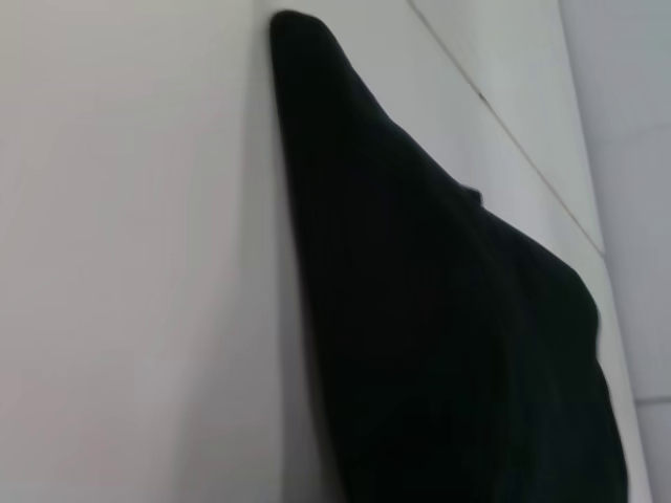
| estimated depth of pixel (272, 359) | 204 mm |
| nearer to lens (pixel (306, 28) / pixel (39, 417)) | pixel (39, 417) |
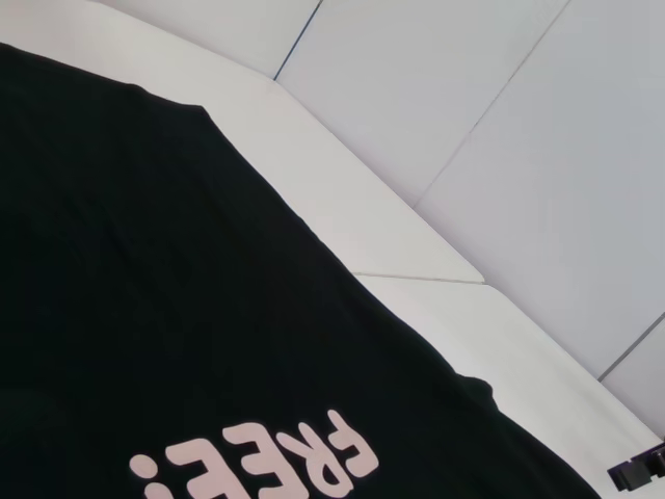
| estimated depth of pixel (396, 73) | 1042 mm |
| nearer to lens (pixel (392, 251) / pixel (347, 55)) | pixel (392, 251) |
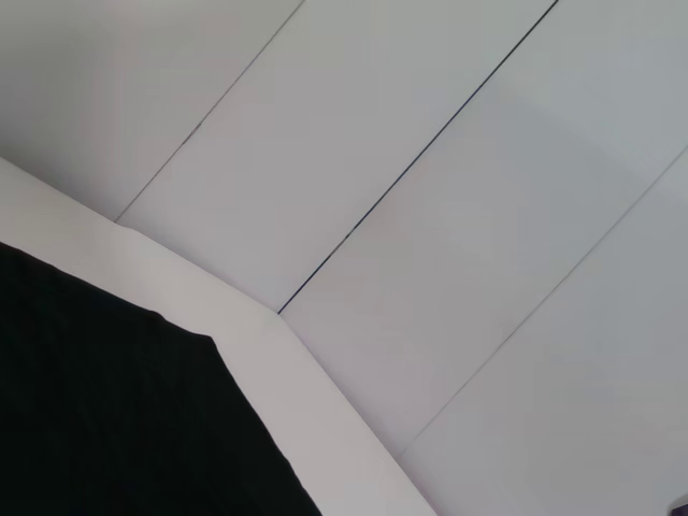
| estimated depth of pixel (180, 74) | 939 mm |
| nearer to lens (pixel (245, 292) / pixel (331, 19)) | pixel (331, 19) |
